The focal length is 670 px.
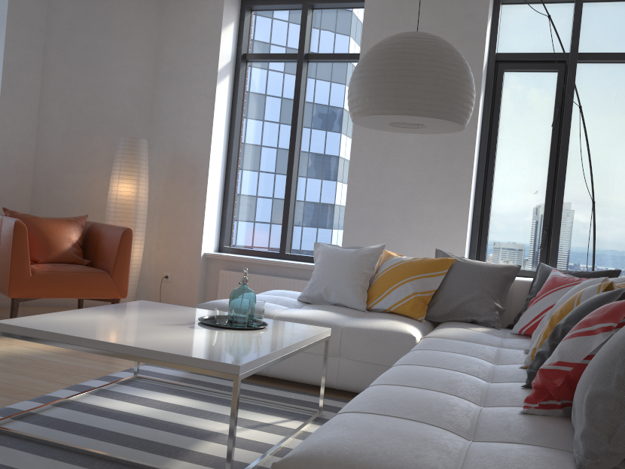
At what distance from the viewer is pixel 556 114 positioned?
5427mm

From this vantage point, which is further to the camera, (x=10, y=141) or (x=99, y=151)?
(x=99, y=151)

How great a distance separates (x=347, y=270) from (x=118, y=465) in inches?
88.3

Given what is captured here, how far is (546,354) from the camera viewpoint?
243 centimetres

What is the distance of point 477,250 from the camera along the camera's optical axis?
5.64 metres

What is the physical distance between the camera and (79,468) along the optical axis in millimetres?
2331

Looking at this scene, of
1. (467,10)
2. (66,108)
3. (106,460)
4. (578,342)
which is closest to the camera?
(578,342)

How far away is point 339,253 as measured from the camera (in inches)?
176

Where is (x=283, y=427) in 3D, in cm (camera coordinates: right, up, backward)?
(-13, -88, -303)

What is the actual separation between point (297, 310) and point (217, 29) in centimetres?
315

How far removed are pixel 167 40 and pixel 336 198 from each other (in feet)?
7.06

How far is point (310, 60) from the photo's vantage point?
20.2 ft

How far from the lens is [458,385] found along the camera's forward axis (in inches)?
93.5

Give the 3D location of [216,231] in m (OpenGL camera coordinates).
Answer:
(-0.90, 0.03, -6.25)

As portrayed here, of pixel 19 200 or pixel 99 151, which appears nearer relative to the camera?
pixel 19 200

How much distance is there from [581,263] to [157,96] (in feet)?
13.0

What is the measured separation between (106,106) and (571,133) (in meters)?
4.01

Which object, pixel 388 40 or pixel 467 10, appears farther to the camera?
pixel 467 10

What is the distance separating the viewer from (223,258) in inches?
237

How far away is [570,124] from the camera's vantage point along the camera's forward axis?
5.38 m

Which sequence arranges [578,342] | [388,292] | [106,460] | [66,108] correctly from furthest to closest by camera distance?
[66,108]
[388,292]
[106,460]
[578,342]

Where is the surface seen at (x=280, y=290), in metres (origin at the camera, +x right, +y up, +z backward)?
(-0.23, -0.41, -4.87)

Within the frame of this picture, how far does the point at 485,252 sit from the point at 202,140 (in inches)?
105
